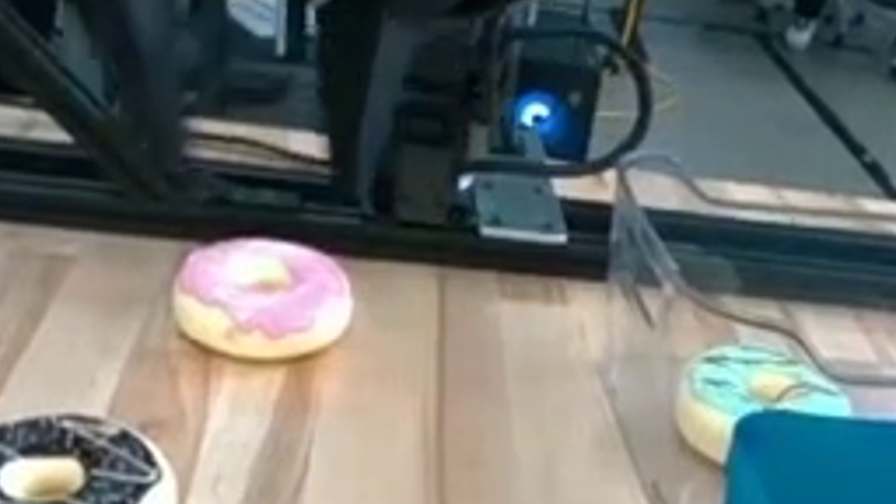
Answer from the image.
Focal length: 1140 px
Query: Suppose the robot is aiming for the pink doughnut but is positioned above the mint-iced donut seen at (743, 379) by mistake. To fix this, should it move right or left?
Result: Left
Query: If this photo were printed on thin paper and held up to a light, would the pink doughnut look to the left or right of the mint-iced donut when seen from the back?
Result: Right
